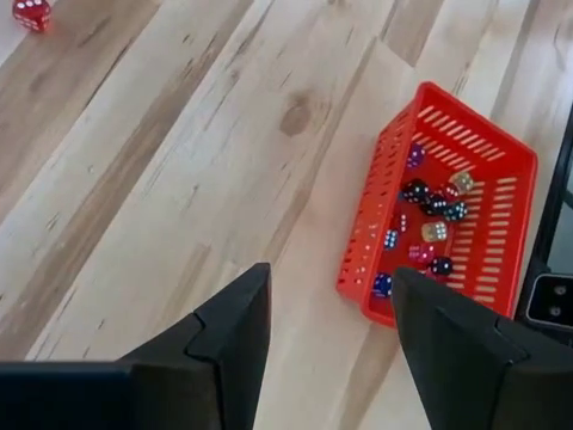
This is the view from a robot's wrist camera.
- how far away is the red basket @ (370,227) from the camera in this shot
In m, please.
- 0.238 m
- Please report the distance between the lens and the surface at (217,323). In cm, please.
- 7.2 cm
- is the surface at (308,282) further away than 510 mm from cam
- no
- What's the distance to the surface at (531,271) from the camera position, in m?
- 0.339 m
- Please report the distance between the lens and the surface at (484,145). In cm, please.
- 27.8 cm
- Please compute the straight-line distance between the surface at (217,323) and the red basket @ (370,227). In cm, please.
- 17.9 cm
